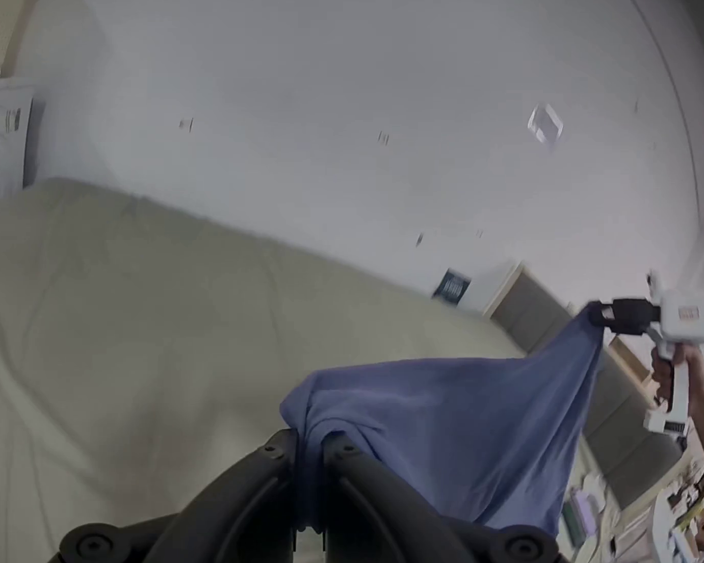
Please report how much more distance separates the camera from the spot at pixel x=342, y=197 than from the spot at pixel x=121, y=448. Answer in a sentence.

From the viewpoint, the spot at pixel x=342, y=197 is farther than the spot at pixel x=121, y=448 by approximately 81.9 centimeters.

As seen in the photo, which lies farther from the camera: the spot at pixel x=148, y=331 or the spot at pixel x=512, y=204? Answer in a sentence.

Measured from the camera, the farther of the spot at pixel x=148, y=331 and the spot at pixel x=512, y=204 is the spot at pixel x=512, y=204.

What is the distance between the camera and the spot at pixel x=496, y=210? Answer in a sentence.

The spot at pixel x=496, y=210 appears at a camera distance of 119.4 centimeters.

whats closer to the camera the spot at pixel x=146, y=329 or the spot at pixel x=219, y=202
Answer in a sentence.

Comparing how far the spot at pixel x=146, y=329 and the spot at pixel x=219, y=202 are from the camera, the nearer is the spot at pixel x=146, y=329.

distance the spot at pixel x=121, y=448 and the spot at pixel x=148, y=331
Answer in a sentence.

The vector from the spot at pixel x=121, y=448 to the spot at pixel x=148, y=331 has a length of 20.5 centimeters.

